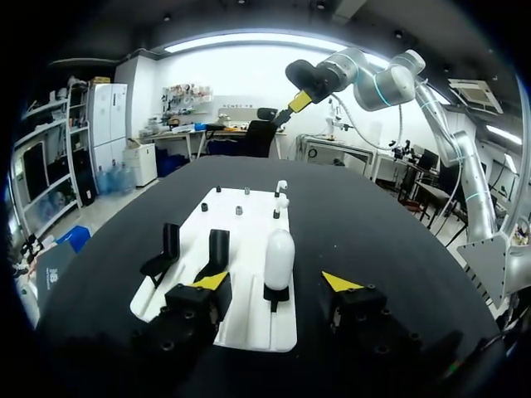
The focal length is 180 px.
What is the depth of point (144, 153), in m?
1.959
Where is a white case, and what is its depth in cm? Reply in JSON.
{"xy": [278, 255], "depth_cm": 12.9}
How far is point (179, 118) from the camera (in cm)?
267.6
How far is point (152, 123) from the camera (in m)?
2.458
